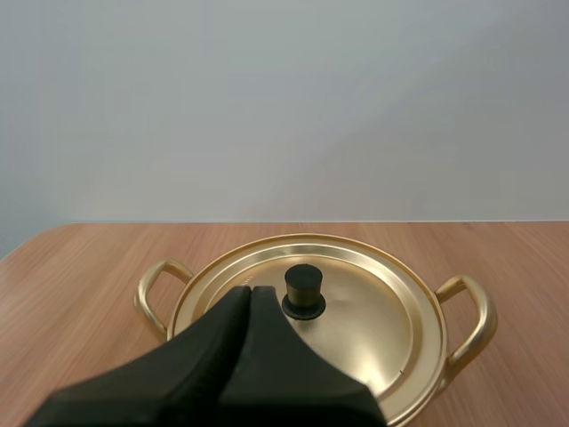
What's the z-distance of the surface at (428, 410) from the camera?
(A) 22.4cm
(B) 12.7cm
(A) 22.4cm
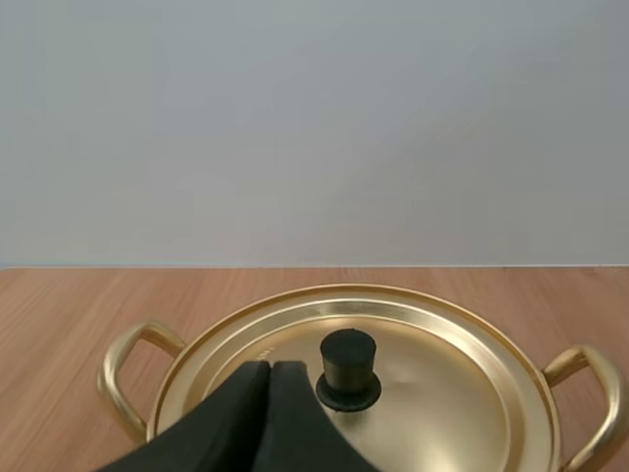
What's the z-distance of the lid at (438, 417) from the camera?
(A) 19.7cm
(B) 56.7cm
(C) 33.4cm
(A) 19.7cm
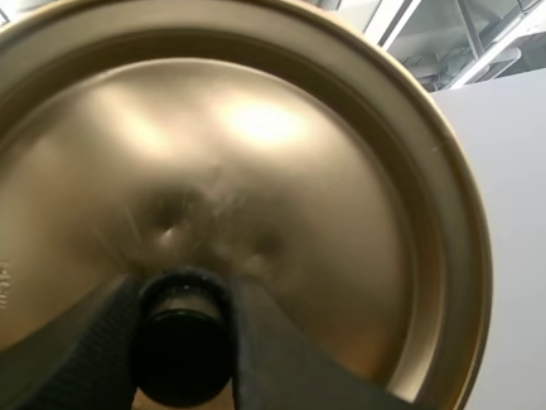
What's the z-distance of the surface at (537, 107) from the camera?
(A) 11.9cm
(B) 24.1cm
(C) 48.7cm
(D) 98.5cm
(C) 48.7cm
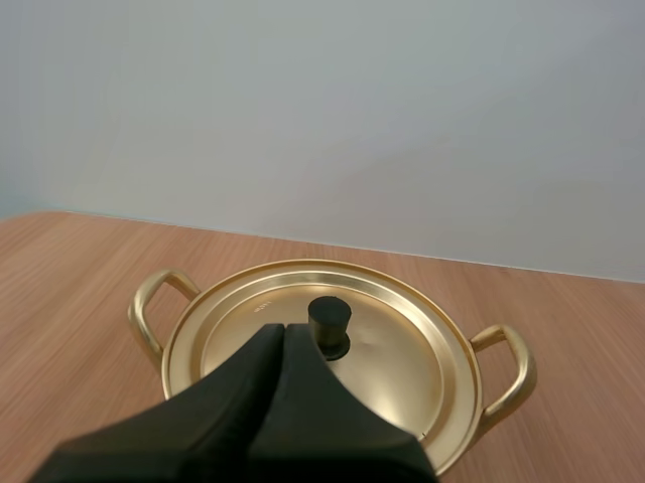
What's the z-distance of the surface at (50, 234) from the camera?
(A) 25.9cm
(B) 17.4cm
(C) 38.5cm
(C) 38.5cm
